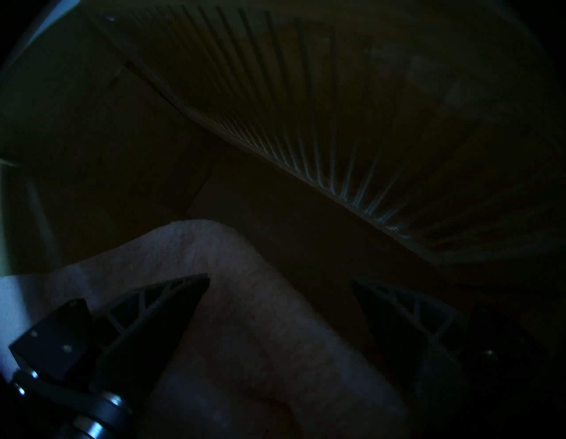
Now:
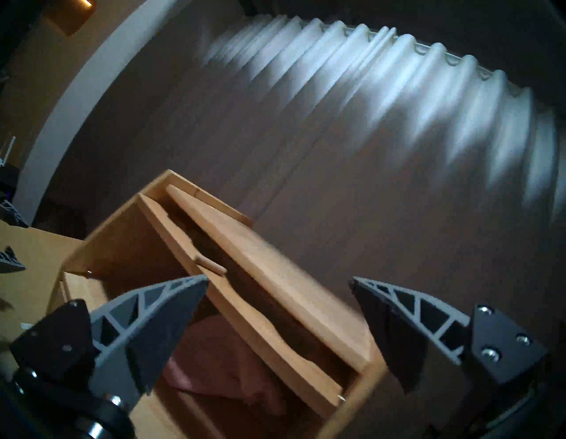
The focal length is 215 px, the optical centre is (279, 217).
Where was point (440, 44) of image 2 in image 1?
out of view
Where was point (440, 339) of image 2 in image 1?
on the gripper
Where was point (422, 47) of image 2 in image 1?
out of view
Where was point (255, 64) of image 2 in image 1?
out of view
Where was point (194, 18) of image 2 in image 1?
out of view
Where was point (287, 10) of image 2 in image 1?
out of view
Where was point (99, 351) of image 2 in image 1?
on the gripper
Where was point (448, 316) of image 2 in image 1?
on the gripper
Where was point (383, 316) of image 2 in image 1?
on the gripper
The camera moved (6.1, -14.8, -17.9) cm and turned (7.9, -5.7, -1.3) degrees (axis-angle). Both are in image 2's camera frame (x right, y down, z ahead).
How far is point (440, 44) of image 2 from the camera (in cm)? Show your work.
In image 1: out of view, so can't triangulate
Depth ≈ 119.1 cm
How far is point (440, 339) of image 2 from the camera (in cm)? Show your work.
In image 1: it moves with the camera, so can't triangulate
Depth ≈ 5.7 cm
